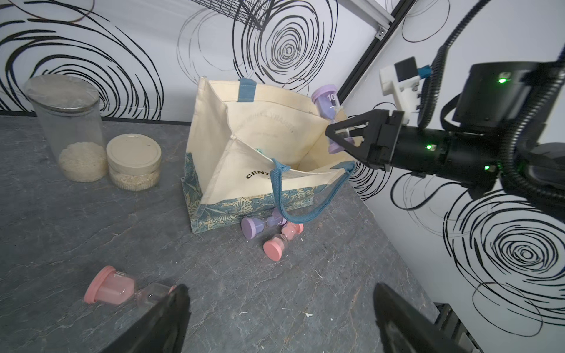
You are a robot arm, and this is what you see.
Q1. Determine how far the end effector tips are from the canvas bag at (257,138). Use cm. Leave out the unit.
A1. 39.6

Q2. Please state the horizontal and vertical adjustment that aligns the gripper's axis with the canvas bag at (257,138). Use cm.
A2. left by 5.3, down by 4.4

